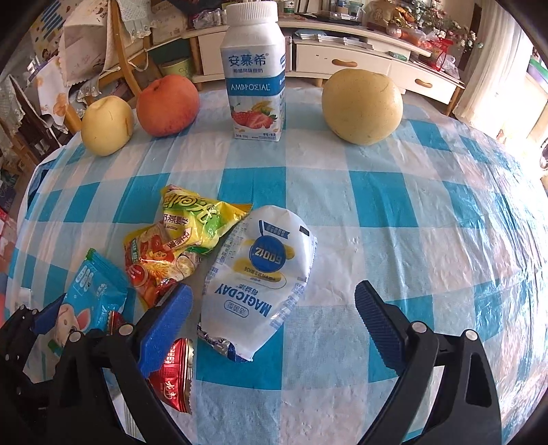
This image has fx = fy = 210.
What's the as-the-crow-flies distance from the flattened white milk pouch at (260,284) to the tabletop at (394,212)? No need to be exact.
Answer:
5 inches
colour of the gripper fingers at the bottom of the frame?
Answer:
The gripper fingers are black, with blue on the left one.
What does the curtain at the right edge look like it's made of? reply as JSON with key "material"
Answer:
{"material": "fabric"}
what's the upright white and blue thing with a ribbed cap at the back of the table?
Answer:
It's a bottle of AMBROSIAL drink.
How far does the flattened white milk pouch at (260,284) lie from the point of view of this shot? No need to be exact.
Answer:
5 inches
